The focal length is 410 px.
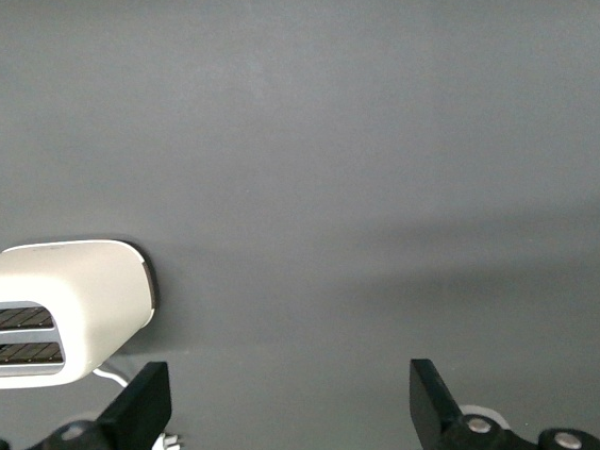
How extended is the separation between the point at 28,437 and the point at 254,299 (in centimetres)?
47.6

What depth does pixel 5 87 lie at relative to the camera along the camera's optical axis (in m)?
0.554

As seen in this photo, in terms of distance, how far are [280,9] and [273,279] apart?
0.340 m

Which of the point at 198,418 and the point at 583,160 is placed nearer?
the point at 583,160

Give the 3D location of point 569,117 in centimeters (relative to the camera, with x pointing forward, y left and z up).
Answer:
(47.4, -32.0, 12.8)

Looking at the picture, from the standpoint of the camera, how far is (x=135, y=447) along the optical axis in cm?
12.5

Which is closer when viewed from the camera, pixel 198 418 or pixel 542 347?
pixel 542 347

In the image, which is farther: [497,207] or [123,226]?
[123,226]

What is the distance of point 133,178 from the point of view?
56.2cm

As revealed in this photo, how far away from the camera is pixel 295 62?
50.0cm

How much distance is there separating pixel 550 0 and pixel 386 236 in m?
0.326

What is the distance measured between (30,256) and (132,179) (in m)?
0.154

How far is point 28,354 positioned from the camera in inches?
18.91

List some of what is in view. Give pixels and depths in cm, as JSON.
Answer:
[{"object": "white toaster", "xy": [70, 306], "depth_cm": 43.6}]

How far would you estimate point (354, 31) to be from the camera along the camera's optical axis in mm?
483

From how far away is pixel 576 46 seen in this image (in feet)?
1.497

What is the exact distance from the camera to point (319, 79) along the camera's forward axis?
501 mm

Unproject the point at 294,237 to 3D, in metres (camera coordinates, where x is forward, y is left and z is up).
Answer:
(0.553, 0.007, -0.017)
